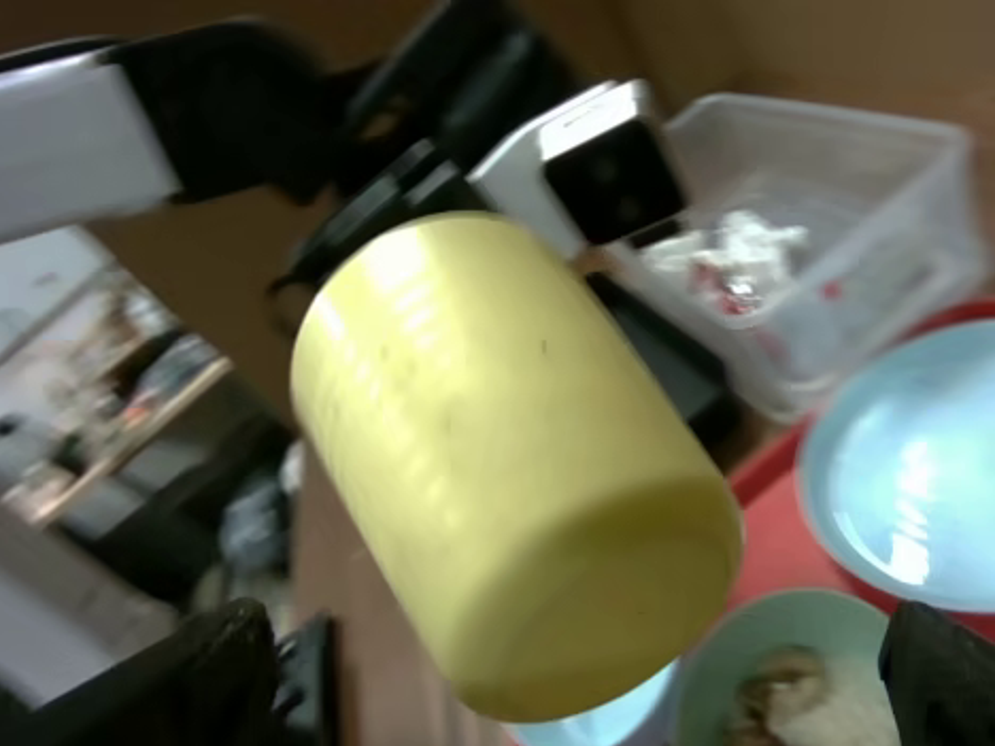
lateral delta fingertips to the cup
=> Left by 1.0 centimeters
By how much should the gripper move forward to bring its tips level with the cup?
=> 1.7 centimeters
